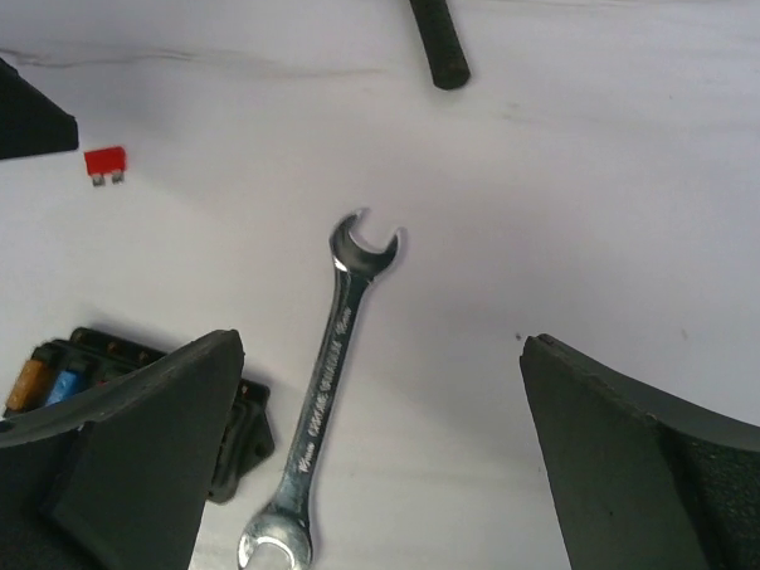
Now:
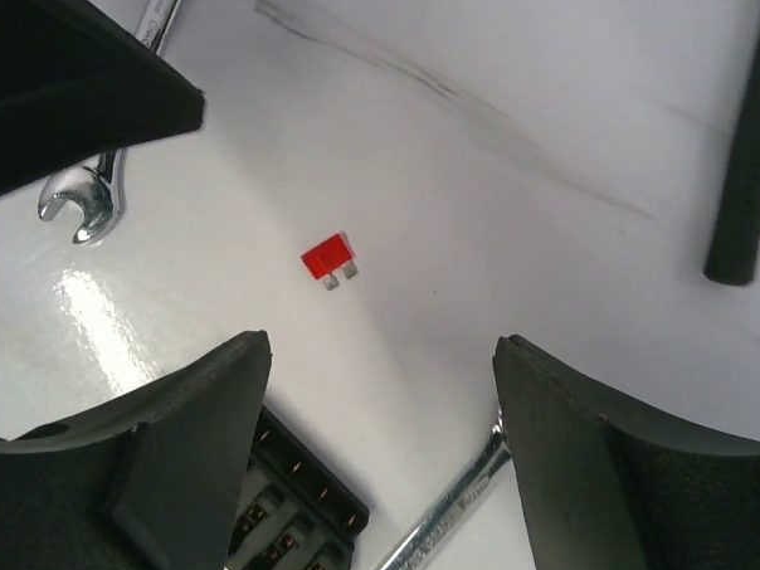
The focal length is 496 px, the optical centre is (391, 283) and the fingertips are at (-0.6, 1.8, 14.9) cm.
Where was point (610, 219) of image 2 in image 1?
[354, 84]
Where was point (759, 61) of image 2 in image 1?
out of view
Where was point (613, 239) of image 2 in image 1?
[362, 96]
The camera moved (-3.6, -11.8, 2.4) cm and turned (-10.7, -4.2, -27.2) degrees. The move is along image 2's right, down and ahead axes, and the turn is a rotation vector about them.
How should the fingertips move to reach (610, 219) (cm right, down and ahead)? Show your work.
Match in image 1: (354, 84)
Lens distortion: small
Corrected for the turn = (354, 84) rotated by (10.7, 4.2, 27.2) degrees = (515, -17)
Parallax in y = -17 − 219 = -236 px
Pixels from centre = -17 − 283 = -300 px
Depth = (focal length × move down − pixels from centre × move ahead) ÷ parallax = (496 × (-11.8) − (-300) × 2.4) ÷ (-236) = (-5852.8 − (-720)) ÷ (-236) = -5132.8 ÷ (-236) = 21.7 cm
Right of the camera = (x − centre x) × depth ÷ focal length = (610 − 391) × 21.7 ÷ 496 = 9.6 cm
Down from the camera = (y − centre y) × depth ÷ focal length = (219 − 283) × 21.7 ÷ 496 = -2.8 cm
Offset = (right, down, depth) − fingertips = (9.6, -2.8, 21.7) − (-0.6, 1.8, 14.9) = (10.2, -4.6, 6.8) cm
Is that point where the fingertips would close? no
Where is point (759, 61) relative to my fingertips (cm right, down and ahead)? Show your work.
Match in image 1: out of view, so can't triangulate
Estimated depth ≈ 20.9 cm
Right of the camera ≈ 15.7 cm
Down from the camera ≈ -9.5 cm
Offset = (right, down, depth) − fingertips = (15.7, -9.5, 20.9) − (-0.6, 1.8, 14.9) = (16.3, -11.3, 6.0) cm
Is that point where the fingertips would close? no
